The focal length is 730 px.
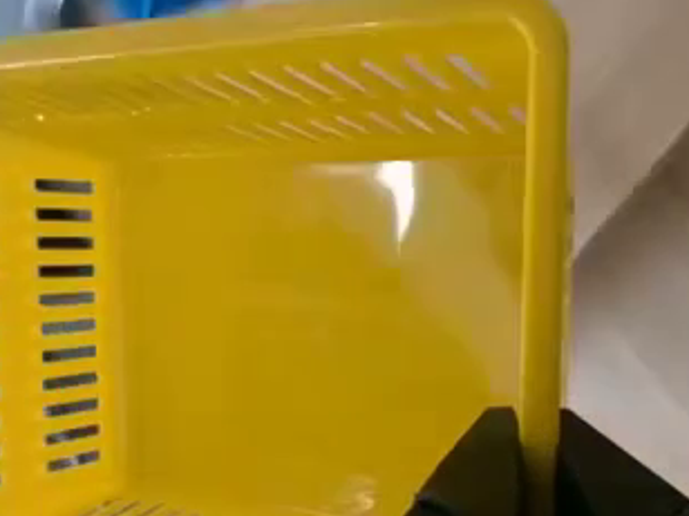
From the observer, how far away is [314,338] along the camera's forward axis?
0.183m

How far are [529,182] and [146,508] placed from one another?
15.1 centimetres

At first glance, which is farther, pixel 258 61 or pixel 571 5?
pixel 571 5

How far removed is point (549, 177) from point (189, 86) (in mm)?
78

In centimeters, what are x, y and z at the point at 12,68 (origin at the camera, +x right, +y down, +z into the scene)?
(-5.8, -3.4, 14.6)

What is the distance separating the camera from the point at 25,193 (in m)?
0.198

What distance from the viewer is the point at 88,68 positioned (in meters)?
0.139

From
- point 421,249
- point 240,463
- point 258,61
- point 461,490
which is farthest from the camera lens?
point 240,463

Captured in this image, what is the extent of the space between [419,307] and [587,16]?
0.111m

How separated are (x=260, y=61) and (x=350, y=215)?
2.34 inches

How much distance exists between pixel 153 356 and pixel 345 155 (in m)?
0.079

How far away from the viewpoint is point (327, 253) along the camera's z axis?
0.181m

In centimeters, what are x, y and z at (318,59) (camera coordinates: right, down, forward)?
(-0.3, -3.1, 12.0)

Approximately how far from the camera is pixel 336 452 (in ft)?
0.588

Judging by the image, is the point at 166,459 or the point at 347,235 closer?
the point at 347,235

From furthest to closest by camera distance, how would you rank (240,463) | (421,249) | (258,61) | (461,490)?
1. (240,463)
2. (421,249)
3. (258,61)
4. (461,490)

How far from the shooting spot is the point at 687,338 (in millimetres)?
267

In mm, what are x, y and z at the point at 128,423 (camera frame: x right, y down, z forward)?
(-59, 46, 212)

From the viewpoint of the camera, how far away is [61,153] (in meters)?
0.204

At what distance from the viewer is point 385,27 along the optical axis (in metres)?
0.105

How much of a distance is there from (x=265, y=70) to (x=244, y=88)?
0.041ft

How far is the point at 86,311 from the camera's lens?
208mm

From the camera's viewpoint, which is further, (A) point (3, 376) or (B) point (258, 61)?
(A) point (3, 376)
